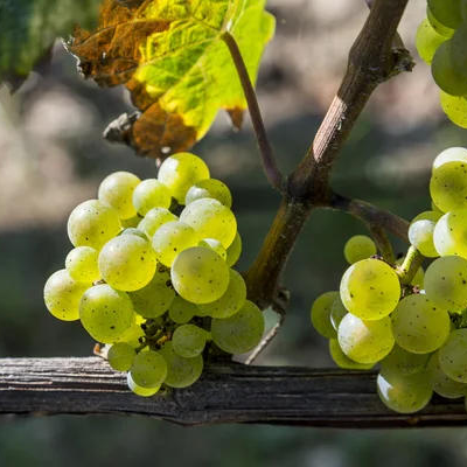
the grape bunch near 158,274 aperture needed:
5 cm.
